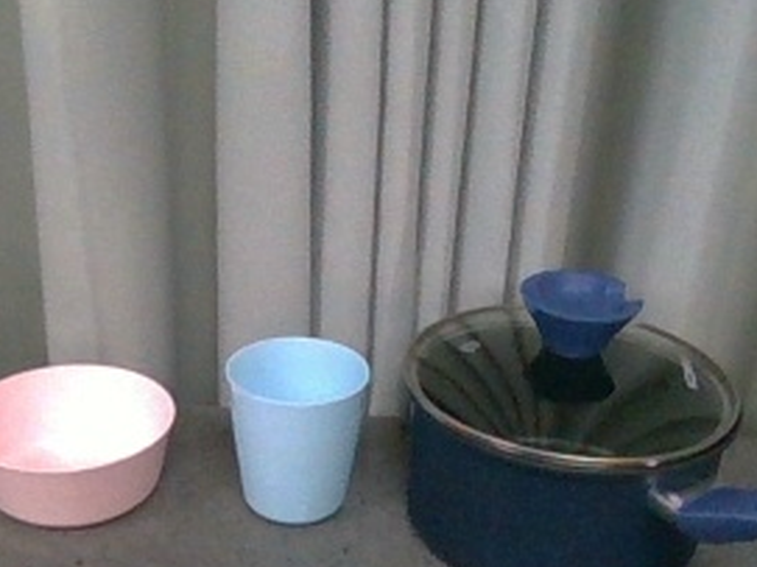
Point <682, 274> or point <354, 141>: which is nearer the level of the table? point <682, 274>
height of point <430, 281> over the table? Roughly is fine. 10 centimetres
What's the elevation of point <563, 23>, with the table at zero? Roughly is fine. 24 centimetres
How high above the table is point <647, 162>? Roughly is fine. 16 centimetres
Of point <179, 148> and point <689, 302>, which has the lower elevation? point <689, 302>
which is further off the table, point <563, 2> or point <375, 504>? point <563, 2>
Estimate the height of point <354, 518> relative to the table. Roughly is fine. 0 centimetres
